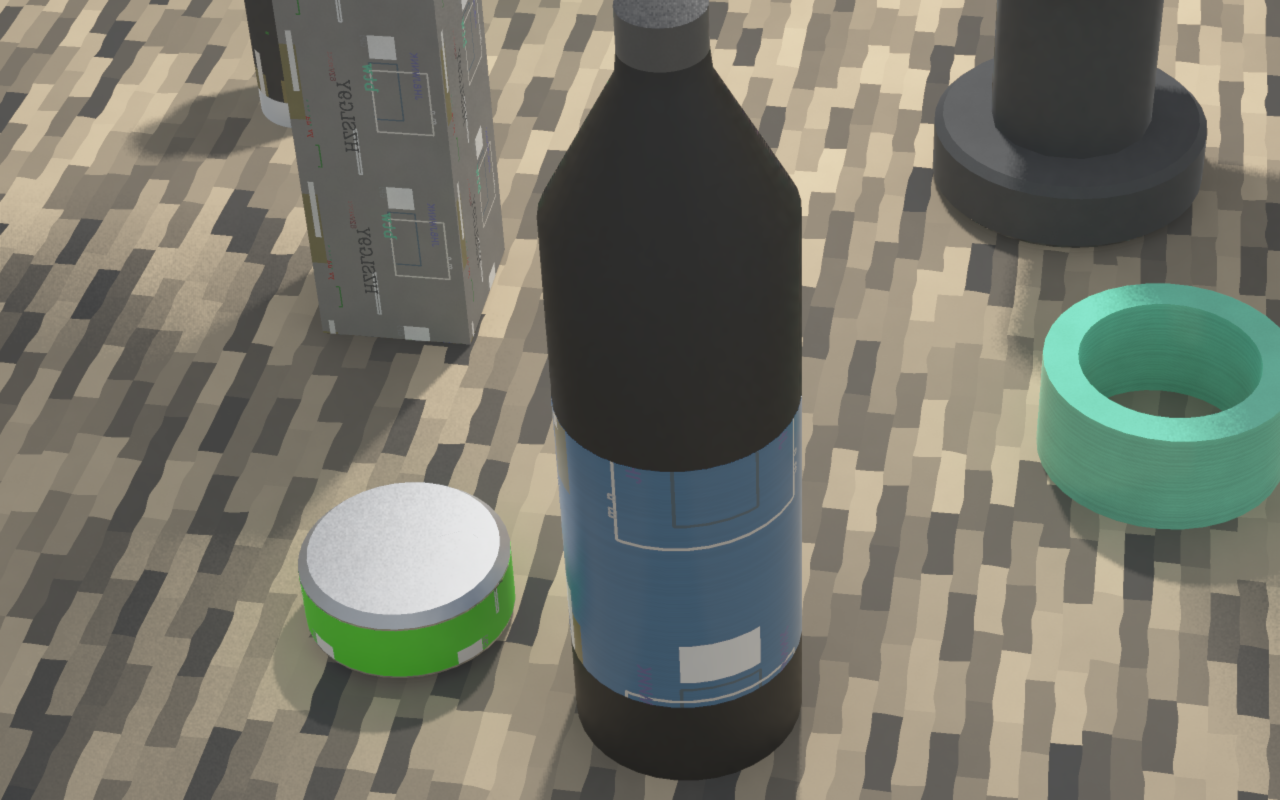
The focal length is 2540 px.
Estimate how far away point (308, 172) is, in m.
1.115
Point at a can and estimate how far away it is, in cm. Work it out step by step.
Location: (407, 580)
Opposite edges: (301, 590), (512, 569)
Size in pixels = sqrt((512 - 301)^2 + (590 - 569)^2) = 212 px
Actual size: about 8.3 cm
Distance from the camera = focal length * actual size / size in pixels = 2540 * 8.3 / 212 = 99.4 cm
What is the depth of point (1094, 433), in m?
1.035
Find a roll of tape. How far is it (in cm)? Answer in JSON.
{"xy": [1156, 451], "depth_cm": 102.5}
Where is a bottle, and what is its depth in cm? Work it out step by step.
Location: (677, 408)
Opposite edges: (551, 390), (801, 390)
Size in pixels = 801 - 551 = 250 px
Actual size: about 8.5 cm
Distance from the camera = focal length * actual size / size in pixels = 2540 * 8.5 / 250 = 86.4 cm
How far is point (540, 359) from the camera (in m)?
1.153
